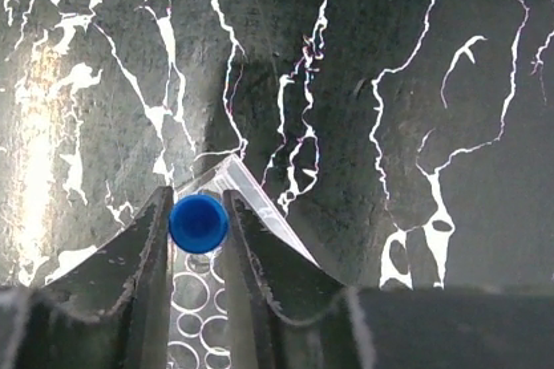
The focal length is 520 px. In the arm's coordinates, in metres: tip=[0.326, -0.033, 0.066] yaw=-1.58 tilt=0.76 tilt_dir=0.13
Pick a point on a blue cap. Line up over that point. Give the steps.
Blue cap: pixel (199, 218)
Going straight down, the gripper lands at: (218, 163)
Offset right in the image ≈ 0.005 m (measured in the arm's xy plane; from this camera angle, the point appears left of the landing spot)
Offset up in the image ≈ 0.003 m
Image right, in the arm's axes = (cos(yaw), sin(yaw)) = (cos(-1.58), sin(-1.58)) = (-0.009, -1.000)
Image up, in the arm's axes = (-sin(yaw), cos(yaw)) = (1.000, -0.009)
Move = offset right × image right + offset up × image up = 0.005 × (-0.009, -1.000) + 0.003 × (1.000, -0.009) = (0.003, -0.005) m
Goal = tip + move = (0.326, -0.033) + (0.003, -0.005) = (0.329, -0.038) m
Length of the move = √(0.003² + (-0.005)²) = 0.006 m
Lined up to begin with (within 0.02 m)? 0.006 < 0.02, so yes
